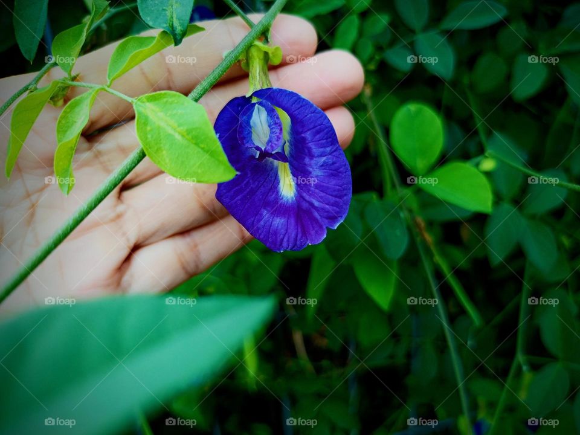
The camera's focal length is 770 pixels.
The real-world width of the butterfly pea flower located at (283, 168) is close to 1.5 inches.
The longest side of the bright green leaflet located at (71, 137) is approximately 0.9 inches.
The distance between the lens and the butterfly pea flower located at (283, 168) is 8.8 inches.
